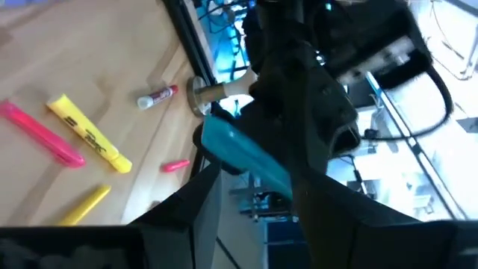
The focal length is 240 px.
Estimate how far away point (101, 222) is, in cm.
27.3
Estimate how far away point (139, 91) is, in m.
0.381
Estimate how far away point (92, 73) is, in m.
0.293
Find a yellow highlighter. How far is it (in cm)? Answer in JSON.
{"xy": [60, 104], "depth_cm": 23.0}
